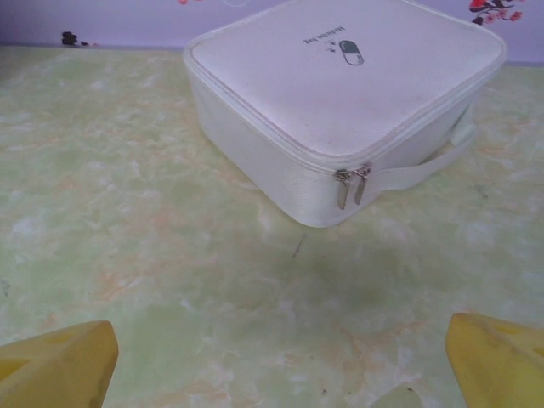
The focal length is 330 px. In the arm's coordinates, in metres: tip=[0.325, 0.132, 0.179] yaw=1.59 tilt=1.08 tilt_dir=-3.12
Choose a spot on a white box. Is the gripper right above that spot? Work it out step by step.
White box: pixel (329, 98)
Spot straight below the gripper: (286, 404)
Offset right in the image ≈ 0.044 m
Offset up in the image ≈ 0.204 m
Image right, in the arm's axes = (cos(yaw), sin(yaw)) = (cos(1.59), sin(1.59)) = (-0.019, 1.000)
Image up, in the arm's axes = (-sin(yaw), cos(yaw)) = (-1.000, -0.019)
Move = offset right * image right + offset up * image up = 0.044 * (-0.019, 1.000) + 0.204 * (-1.000, -0.019) = (-0.205, 0.040) m
Target = tip + move = (0.325, 0.132) + (-0.205, 0.040) = (0.120, 0.172) m
Length of the move = sqrt((-0.205)^2 + 0.040^2) = 0.209 m
Lined up (within 0.02 m)? 0.209 >= 0.02, so no
